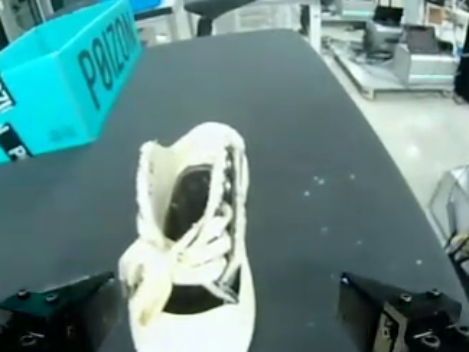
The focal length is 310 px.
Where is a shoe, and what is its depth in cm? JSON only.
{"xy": [191, 250], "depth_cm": 19.2}
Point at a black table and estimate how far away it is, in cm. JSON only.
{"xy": [348, 149], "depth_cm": 36.1}
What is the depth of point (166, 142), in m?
0.415
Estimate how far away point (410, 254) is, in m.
0.246
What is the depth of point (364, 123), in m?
0.399
